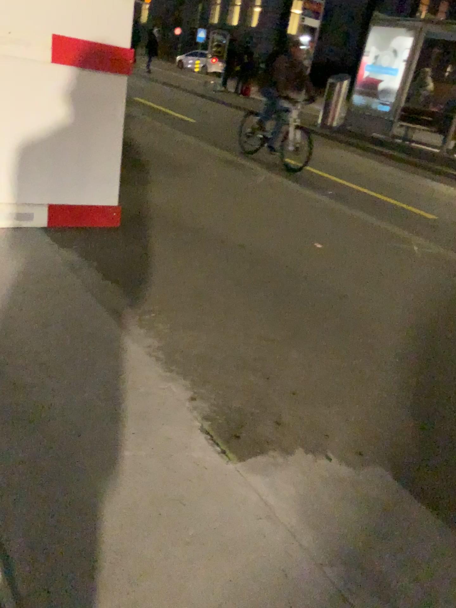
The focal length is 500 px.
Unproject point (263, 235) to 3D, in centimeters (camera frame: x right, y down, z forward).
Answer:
(29, -50, 400)

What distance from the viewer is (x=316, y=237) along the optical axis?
168 inches

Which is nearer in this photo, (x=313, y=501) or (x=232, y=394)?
(x=313, y=501)

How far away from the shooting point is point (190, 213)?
4121mm

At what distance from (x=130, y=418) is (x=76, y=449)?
0.23m

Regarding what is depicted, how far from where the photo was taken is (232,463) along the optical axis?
160cm

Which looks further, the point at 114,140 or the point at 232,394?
the point at 114,140

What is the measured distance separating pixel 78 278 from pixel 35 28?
1401mm

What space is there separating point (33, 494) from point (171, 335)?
3.38ft

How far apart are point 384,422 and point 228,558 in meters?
0.96

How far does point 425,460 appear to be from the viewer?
182 centimetres

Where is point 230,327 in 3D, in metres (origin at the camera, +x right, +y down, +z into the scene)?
(0.02, 0.15, 2.46)

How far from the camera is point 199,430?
1716 mm

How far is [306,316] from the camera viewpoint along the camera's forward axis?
2.77 m

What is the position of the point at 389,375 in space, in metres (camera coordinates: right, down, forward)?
(0.76, 0.36, 2.34)

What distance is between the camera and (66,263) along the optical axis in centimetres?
279

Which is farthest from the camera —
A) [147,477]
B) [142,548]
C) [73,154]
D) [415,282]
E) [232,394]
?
[415,282]

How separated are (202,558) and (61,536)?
35 centimetres

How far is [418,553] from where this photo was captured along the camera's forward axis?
4.67 ft

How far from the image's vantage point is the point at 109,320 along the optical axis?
2270mm

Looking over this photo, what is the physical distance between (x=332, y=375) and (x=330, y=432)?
0.42m

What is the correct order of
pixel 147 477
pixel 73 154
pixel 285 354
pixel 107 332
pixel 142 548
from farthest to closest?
pixel 73 154, pixel 285 354, pixel 107 332, pixel 147 477, pixel 142 548

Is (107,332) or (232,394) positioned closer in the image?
(232,394)
